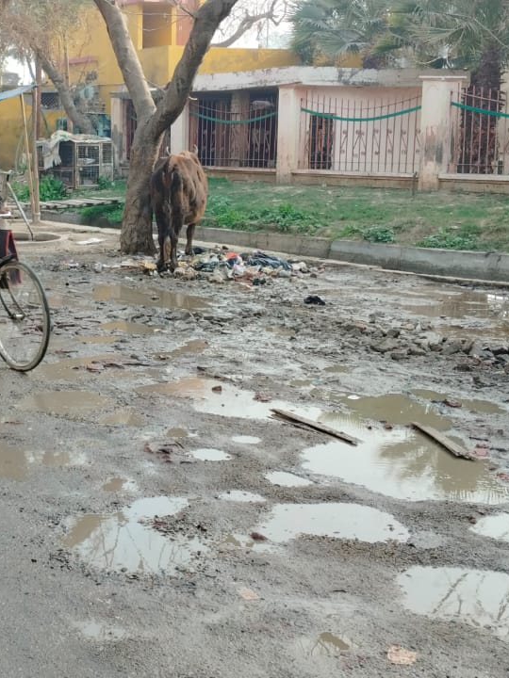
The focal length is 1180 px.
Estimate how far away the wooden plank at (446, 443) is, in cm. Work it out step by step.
Edges: (410, 423), (475, 460)
True size: about 40.7 cm
Size in the image = sqrt((475 - 410)^2 + (460 - 423)^2) = 75 px
Distance from the camera = focal length * true size / size in the image = 1180 * 40.7 / 75 = 640.3 cm
